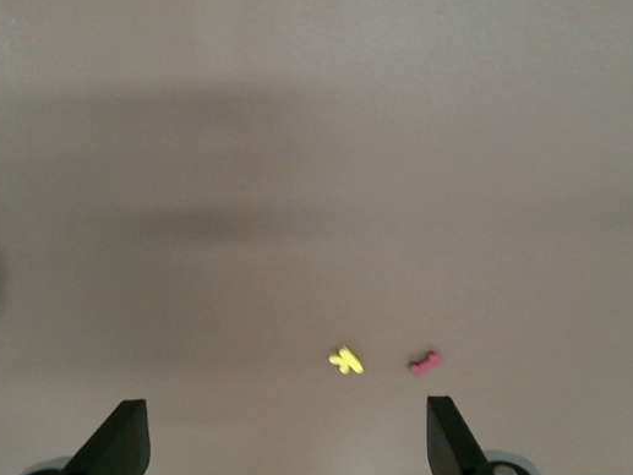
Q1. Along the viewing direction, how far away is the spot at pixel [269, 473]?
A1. 564 millimeters

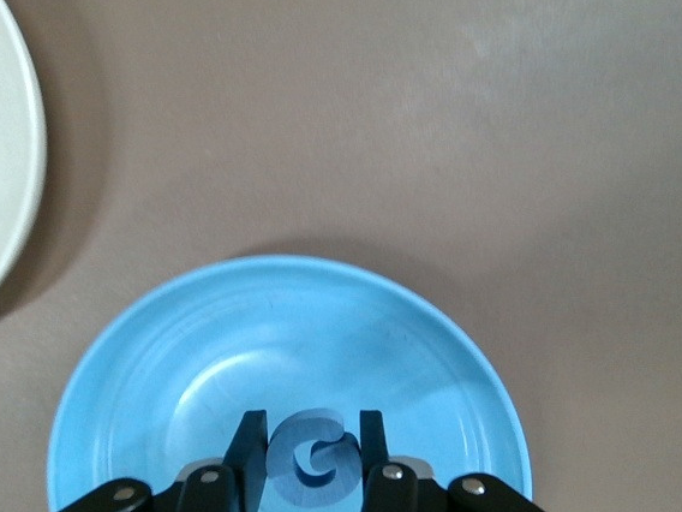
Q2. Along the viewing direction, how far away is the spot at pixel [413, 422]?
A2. 201 millimeters

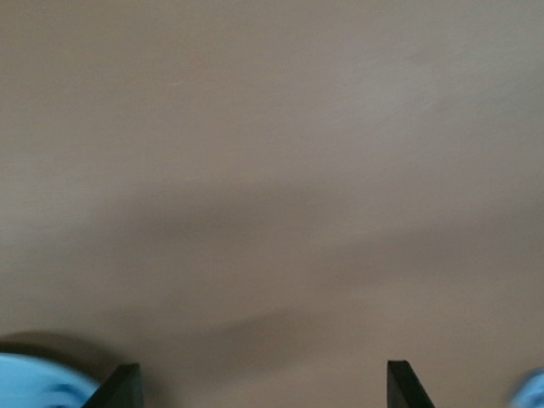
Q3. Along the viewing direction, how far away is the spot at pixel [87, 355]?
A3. 278 millimeters

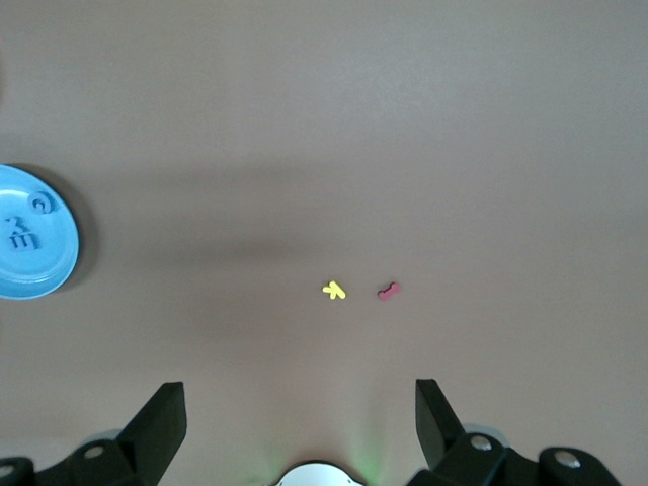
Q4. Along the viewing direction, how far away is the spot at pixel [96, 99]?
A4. 522 millimeters

